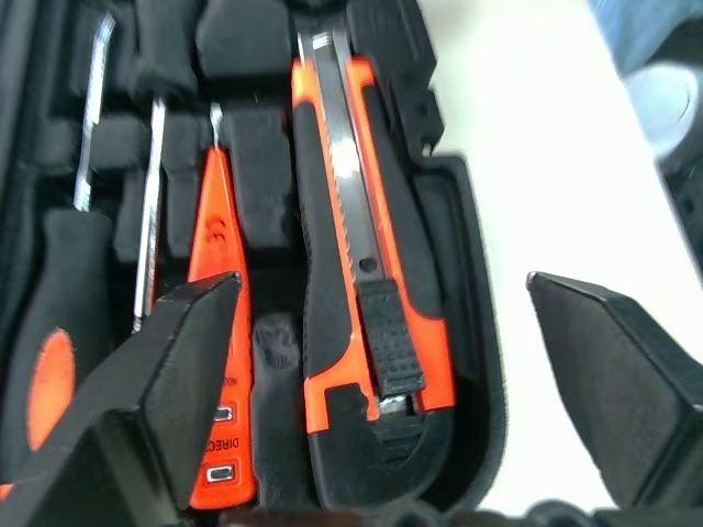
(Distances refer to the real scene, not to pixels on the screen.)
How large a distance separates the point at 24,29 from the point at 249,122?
89mm

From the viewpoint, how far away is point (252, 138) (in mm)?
142

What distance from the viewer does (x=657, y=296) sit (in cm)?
14.9

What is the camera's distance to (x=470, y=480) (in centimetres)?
10.2

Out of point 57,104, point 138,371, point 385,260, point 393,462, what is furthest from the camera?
point 57,104

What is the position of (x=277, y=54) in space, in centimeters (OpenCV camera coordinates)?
(-2.7, -8.0, 16.2)

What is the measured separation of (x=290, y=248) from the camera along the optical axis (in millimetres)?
137

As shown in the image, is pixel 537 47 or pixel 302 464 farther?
pixel 537 47

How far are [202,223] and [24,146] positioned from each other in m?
0.064

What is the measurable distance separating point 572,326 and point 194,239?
104 millimetres

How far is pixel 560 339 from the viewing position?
88mm

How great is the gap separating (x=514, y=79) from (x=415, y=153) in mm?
79

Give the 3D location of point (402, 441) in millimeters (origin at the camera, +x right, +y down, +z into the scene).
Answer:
(13, 43, 105)

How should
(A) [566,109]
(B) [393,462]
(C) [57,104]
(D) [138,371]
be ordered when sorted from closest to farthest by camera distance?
(D) [138,371] → (B) [393,462] → (C) [57,104] → (A) [566,109]

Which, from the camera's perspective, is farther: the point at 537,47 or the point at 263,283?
the point at 537,47

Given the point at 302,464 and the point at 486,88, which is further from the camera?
the point at 486,88

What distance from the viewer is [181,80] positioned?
5.97 inches

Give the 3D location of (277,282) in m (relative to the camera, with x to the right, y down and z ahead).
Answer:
(-0.023, 0.005, 0.135)

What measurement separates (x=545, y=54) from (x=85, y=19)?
0.629 feet

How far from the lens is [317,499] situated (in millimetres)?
104

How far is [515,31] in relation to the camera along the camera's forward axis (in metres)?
0.194

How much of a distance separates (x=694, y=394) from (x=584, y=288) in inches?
1.13

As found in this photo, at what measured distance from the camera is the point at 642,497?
64mm
